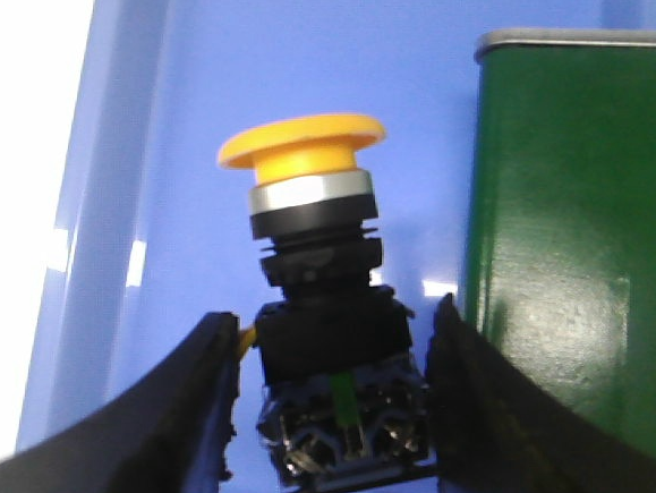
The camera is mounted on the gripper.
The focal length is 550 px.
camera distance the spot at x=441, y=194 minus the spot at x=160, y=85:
-3.9 centimetres
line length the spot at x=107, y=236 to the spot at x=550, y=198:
19.9 centimetres
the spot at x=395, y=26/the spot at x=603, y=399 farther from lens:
the spot at x=395, y=26
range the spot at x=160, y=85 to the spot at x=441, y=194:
15.8 centimetres
